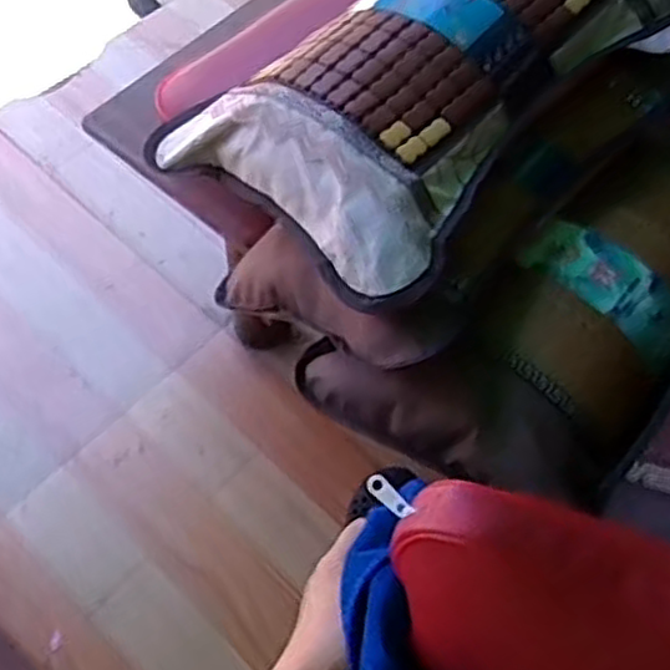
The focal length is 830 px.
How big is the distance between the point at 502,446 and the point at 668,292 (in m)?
0.21

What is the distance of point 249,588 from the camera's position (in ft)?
3.46

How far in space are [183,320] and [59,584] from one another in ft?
1.30

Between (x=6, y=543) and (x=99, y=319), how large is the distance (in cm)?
33.6

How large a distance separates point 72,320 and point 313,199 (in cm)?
70.4

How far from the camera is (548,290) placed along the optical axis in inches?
28.08

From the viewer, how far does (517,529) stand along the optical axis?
0.41 meters

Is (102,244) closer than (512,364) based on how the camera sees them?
No

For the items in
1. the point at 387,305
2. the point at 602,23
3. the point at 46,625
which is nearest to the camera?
the point at 387,305

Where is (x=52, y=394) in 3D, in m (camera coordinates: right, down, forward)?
(-0.396, 0.082, 1.177)

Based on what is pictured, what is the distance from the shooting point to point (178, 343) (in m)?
1.23

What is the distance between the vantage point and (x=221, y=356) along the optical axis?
1214 millimetres

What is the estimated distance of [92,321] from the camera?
1237mm

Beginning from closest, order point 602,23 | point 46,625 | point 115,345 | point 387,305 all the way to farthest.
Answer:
point 387,305, point 602,23, point 46,625, point 115,345

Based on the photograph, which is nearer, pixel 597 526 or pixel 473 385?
pixel 597 526

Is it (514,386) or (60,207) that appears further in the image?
(60,207)

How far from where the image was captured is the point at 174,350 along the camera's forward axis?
122.4 cm

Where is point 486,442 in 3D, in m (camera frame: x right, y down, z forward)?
(0.121, 0.085, 0.665)

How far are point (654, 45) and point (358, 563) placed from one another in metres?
0.73

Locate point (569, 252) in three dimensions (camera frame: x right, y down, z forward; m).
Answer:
(0.209, -0.074, 0.730)

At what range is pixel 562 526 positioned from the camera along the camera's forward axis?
425 millimetres

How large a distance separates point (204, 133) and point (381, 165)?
0.17m

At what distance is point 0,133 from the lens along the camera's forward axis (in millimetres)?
1405
